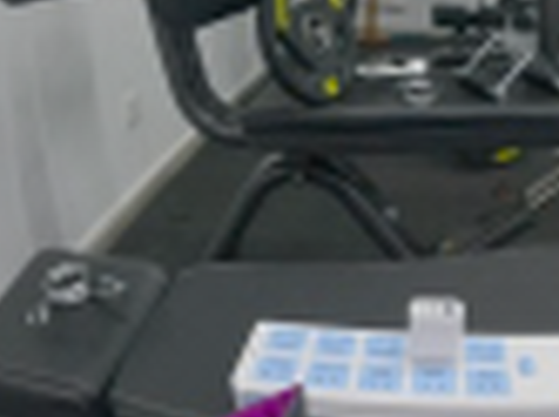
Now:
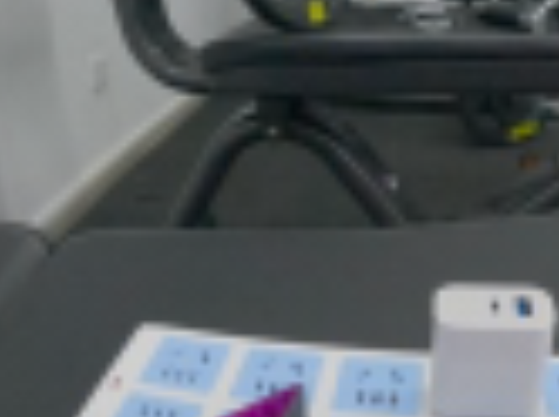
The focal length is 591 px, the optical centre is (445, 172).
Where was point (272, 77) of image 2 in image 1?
[297, 138]
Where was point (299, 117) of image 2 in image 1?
[317, 163]
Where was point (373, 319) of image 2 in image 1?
[379, 317]
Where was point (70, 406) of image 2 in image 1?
[214, 369]
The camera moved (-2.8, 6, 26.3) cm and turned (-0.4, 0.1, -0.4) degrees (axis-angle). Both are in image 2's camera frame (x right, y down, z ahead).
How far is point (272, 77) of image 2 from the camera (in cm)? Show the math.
Same point in image 1: (297, 138)
Lens distortion: too large to triangulate
Estimated depth ≈ 74.4 cm
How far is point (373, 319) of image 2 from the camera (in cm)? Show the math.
Same point in image 1: (379, 317)
Lens distortion: small
Corrected for the turn = (379, 317) rotated by (0.4, -0.1, 0.4) degrees = (377, 312)
Shift in y = 312 - 319 = -7 px, too small to triangulate
Estimated depth ≈ 32.3 cm
